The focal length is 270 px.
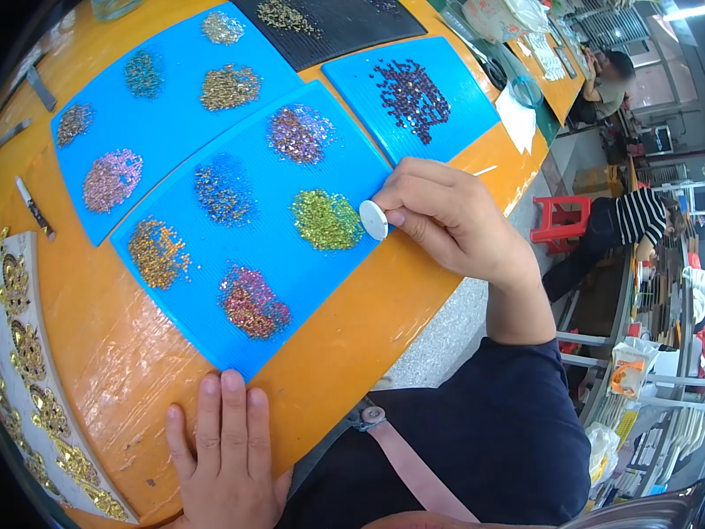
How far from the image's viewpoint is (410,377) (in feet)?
3.809

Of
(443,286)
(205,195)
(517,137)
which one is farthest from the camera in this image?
(517,137)

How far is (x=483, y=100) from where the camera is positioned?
267 mm

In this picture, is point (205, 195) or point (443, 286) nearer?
point (205, 195)

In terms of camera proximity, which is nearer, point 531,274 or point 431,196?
point 431,196

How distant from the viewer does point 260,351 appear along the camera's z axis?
0.169 metres

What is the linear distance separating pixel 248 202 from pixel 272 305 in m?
0.069

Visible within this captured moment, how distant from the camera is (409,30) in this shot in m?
0.223

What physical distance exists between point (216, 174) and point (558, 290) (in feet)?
7.399

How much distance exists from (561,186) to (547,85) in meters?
2.110

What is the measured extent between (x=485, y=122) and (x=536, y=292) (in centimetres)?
20.9

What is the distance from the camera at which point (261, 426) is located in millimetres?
159

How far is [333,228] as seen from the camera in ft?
0.627

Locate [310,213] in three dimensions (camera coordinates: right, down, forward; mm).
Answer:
(-29, -35, 185)

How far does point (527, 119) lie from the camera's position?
1.080 ft

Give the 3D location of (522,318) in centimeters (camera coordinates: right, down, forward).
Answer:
(18.6, 6.2, 25.4)

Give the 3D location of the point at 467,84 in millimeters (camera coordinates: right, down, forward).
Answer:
(134, -222, 256)

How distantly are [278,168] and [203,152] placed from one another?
56mm

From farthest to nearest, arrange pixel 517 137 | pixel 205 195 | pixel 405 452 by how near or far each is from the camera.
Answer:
pixel 517 137 > pixel 405 452 > pixel 205 195

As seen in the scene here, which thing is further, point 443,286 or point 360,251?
point 443,286

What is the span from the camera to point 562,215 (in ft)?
5.252

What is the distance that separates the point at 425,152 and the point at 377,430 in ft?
0.859

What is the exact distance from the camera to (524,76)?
270 millimetres
